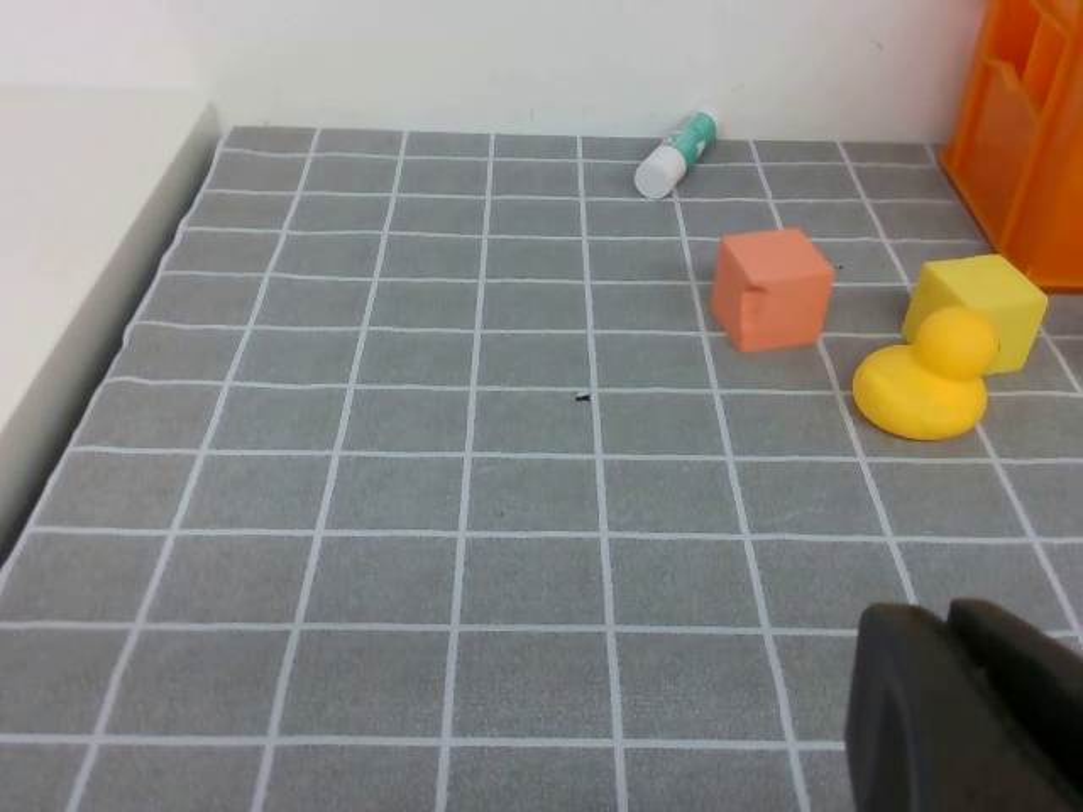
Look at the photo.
The yellow duck measures 1.5 inches across.
The distance between the lens and the yellow duck is 15.1 inches.
